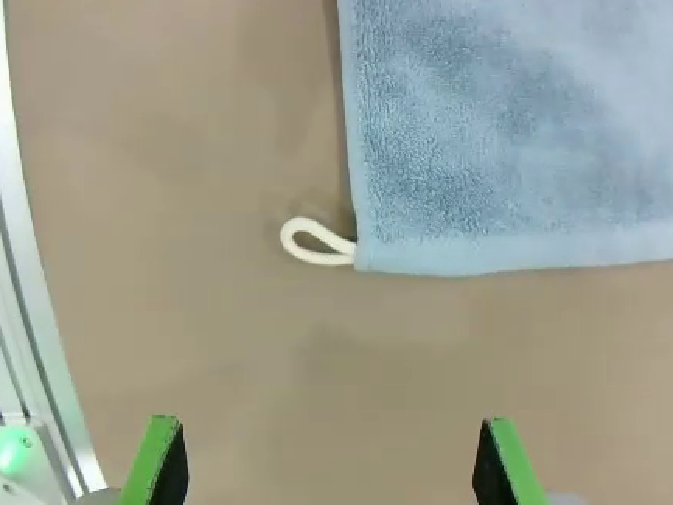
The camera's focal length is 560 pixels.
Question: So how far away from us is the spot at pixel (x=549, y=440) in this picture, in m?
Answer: ~0.262 m

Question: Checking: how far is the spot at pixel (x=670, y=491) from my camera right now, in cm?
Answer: ~27.9 cm

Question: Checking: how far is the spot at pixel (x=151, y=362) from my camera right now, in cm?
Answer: ~24.2 cm

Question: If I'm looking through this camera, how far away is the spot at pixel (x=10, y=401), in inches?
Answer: ~15.7 in

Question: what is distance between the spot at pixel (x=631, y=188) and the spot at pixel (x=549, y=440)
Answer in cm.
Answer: ~13.1 cm

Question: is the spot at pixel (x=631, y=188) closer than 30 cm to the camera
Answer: yes

